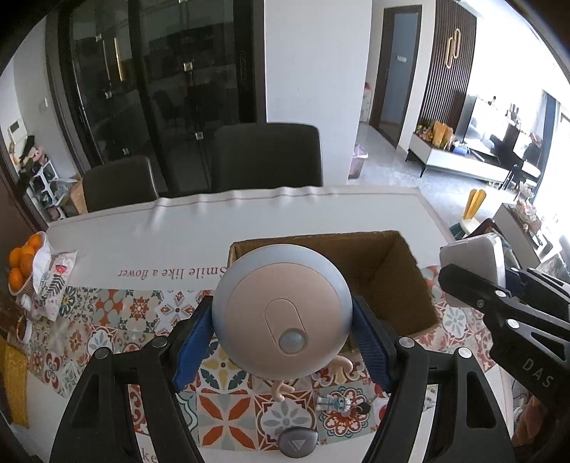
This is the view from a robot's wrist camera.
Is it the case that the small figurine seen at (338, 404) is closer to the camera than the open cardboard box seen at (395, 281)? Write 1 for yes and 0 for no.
1
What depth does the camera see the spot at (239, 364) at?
The spot at (239, 364) sits about 9.5 cm away.
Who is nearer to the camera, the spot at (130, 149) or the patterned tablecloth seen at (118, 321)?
The patterned tablecloth seen at (118, 321), I think.
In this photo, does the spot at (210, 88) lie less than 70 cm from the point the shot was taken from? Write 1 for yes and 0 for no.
0
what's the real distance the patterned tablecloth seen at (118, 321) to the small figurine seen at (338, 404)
About 43.3 cm, straight-line.
